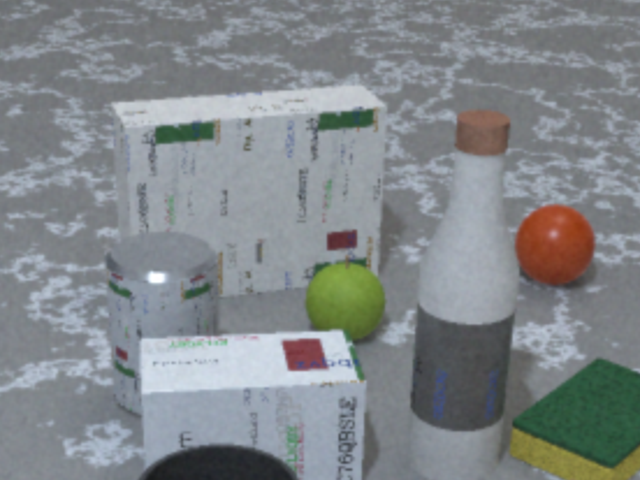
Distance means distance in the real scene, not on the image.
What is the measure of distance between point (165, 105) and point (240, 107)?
0.057 meters

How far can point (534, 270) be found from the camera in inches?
40.46

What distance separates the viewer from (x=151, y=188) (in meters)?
0.957

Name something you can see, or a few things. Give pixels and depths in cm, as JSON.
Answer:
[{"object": "ball", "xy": [555, 244], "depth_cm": 101.2}, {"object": "sponge", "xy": [601, 425], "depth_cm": 79.6}]

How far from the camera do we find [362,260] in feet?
3.417

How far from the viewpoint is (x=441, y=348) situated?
74.5 cm

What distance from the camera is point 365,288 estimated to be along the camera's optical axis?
92.5 centimetres

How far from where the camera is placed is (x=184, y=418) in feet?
2.416

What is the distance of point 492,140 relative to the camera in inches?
27.72

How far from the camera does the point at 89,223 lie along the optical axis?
114.3cm

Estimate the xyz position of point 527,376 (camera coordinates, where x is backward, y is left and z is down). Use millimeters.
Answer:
(-908, -152, 100)

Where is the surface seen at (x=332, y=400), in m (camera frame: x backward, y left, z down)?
(-0.745, -0.008, 0.096)
